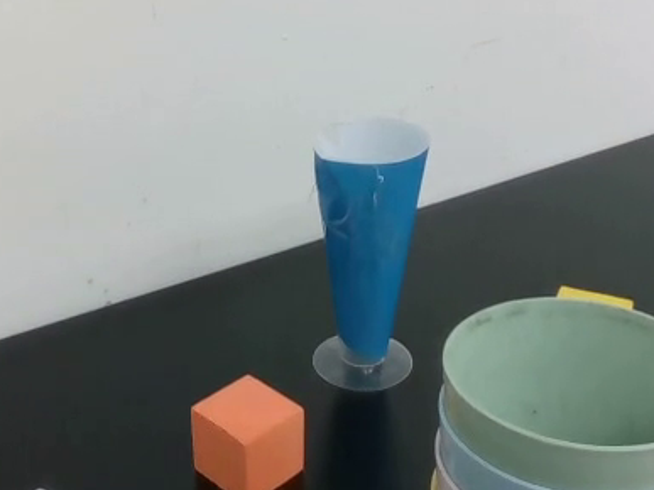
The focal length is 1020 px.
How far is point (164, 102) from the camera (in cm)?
58.8
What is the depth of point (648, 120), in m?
0.831
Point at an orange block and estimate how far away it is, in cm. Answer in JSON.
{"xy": [247, 428], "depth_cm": 44.0}
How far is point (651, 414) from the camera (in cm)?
32.2
